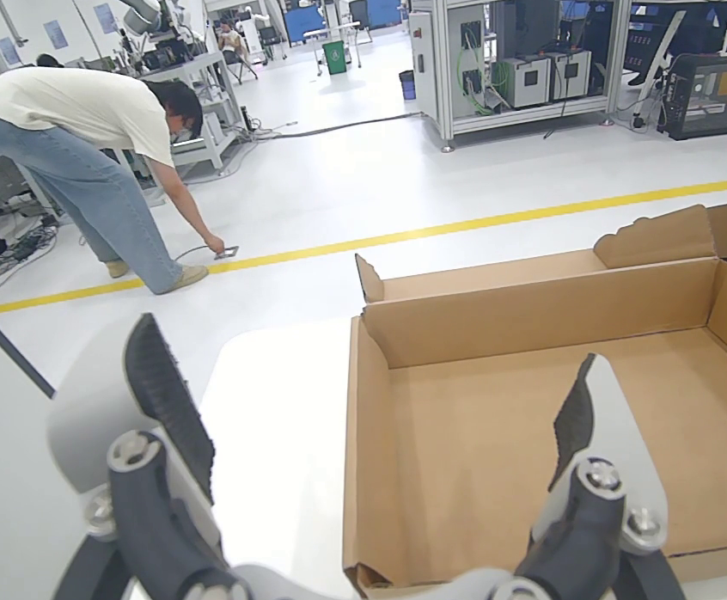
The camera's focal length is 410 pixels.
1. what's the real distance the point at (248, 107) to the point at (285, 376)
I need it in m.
about 5.38 metres
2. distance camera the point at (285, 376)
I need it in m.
about 0.42 metres
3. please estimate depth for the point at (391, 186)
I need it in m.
about 2.72 metres
